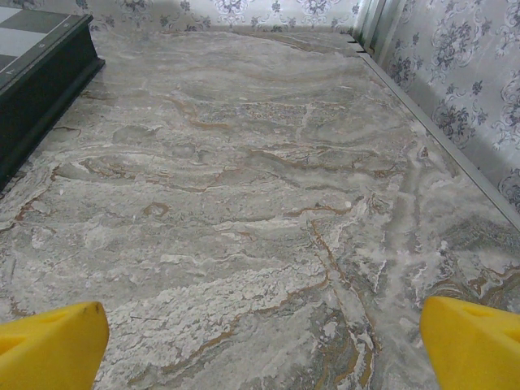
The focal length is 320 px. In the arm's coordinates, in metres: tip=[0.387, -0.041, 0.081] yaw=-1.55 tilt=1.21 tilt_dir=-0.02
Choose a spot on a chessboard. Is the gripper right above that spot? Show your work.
Chessboard: pixel (49, 60)
Where the gripper would land: (252, 375)
Error right in the image ≈ -0.152 m
Error up in the image ≈ 0.193 m
Image right, in the arm's axes = (cos(yaw), sin(yaw)) = (cos(-1.55), sin(-1.55)) = (0.021, -1.000)
Image up, in the arm's axes = (-sin(yaw), cos(yaw)) = (1.000, 0.021)
Move = error right × image right + error up × image up = -0.152 × (0.021, -1.000) + 0.193 × (1.000, 0.021) = (0.190, 0.156) m
New position = tip + move = (0.387, -0.041) + (0.190, 0.156) = (0.577, 0.115) m
Distance to move = √(0.190² + 0.156²) = 0.246 m
Lined up (within 0.02 m)? 0.246 ≥ 0.02, so no
